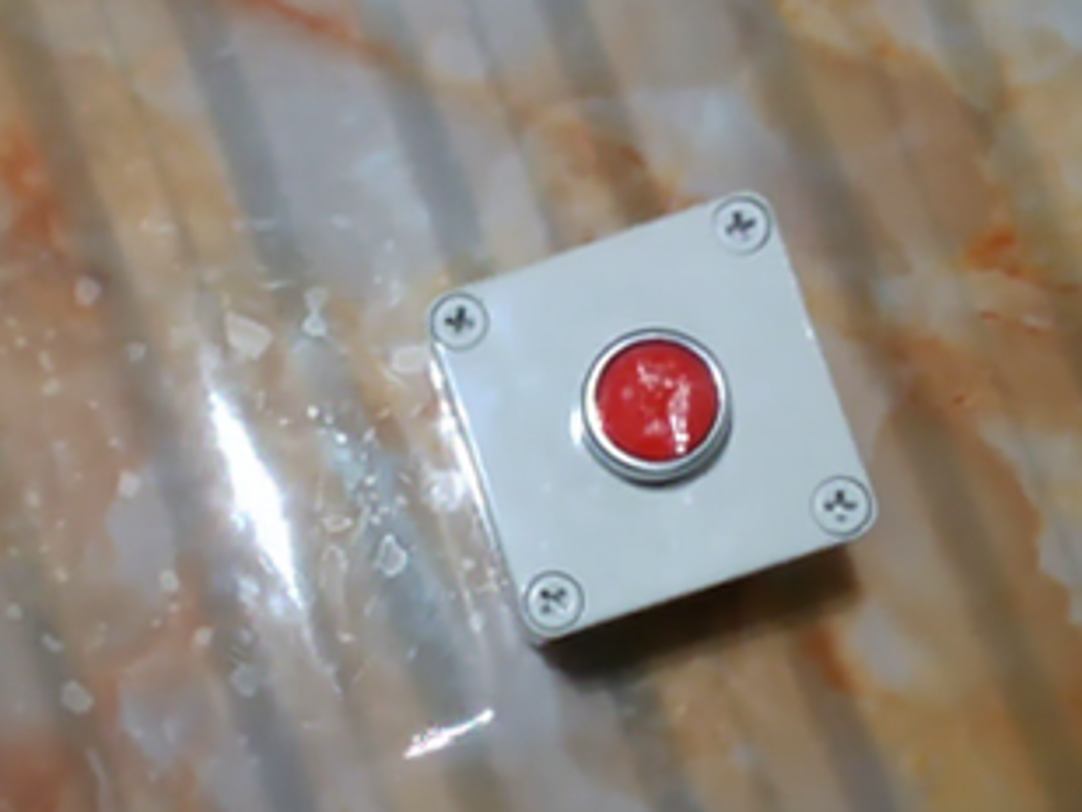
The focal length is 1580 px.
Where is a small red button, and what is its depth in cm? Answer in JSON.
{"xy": [660, 404], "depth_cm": 30.6}
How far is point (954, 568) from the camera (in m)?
0.396
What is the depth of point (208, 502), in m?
0.408
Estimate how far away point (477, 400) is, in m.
0.321
